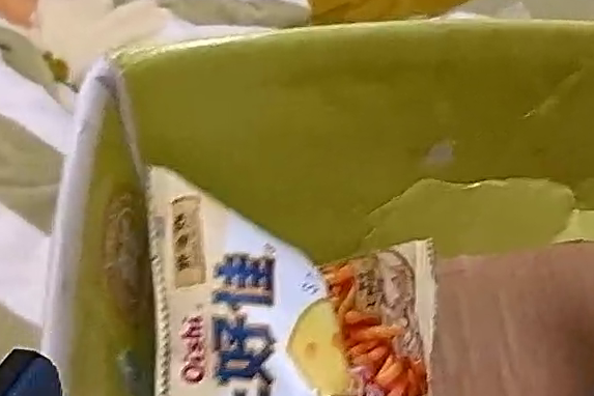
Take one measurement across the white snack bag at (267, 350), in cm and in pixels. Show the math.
Physical span ≈ 5.8 cm
Edges: (155, 353), (340, 349)
Span in pixels = sqrt((340 - 155)^2 + (353 - 349)^2) = 185 px
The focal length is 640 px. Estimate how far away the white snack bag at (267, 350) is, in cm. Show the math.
Depth = focal length * physical span / span in pixels = 640 * 5.8 / 185 = 20.1 cm
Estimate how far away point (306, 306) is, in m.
0.195
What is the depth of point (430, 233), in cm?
28.0
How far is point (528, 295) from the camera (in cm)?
28.1
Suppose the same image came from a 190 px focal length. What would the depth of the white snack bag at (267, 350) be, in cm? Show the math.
Depth = focal length * physical span / span in pixels = 190 * 5.8 / 185 = 6.0 cm
